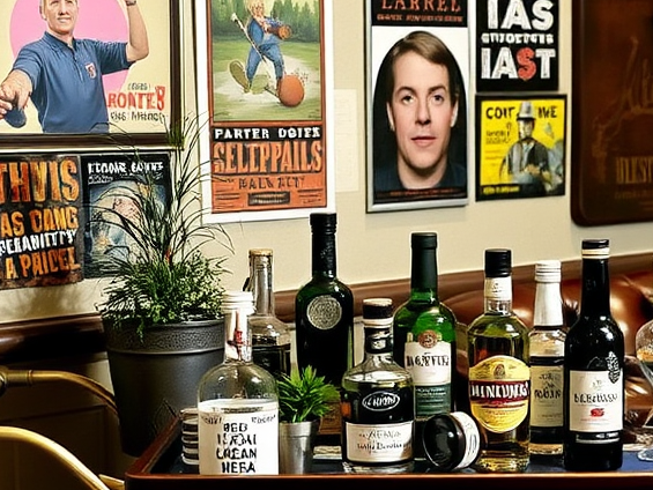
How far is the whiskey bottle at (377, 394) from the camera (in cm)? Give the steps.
Opposite edges: (378, 299), (377, 469)
Physical size ≈ 23.7 cm
Size in the image = √((378 - 377)² + (469 - 299)²) = 170 px
Focal length ≈ 1700 px
Distance = focal length × physical size / size in the image = 1700 × 23.7 / 170 = 237.0 cm
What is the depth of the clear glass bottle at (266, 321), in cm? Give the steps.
Opposite edges: (266, 249), (274, 378)
Physical size ≈ 20.3 cm
Size in the image = √((274 - 266)² + (378 - 249)²) = 129 px
Distance = focal length × physical size / size in the image = 1700 × 20.3 / 129 = 267.5 cm
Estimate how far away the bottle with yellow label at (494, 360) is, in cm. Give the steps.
Opposite edges: (499, 249), (499, 472)
Physical size ≈ 31.8 cm
Size in the image = 472 - 249 = 223 px
Distance = focal length × physical size / size in the image = 1700 × 31.8 / 223 = 242.4 cm
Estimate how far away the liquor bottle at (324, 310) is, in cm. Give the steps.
Opposite edges: (328, 212), (328, 382)
Physical size ≈ 27.9 cm
Size in the image = 382 - 212 = 170 px
Distance = focal length × physical size / size in the image = 1700 × 27.9 / 170 = 279.0 cm
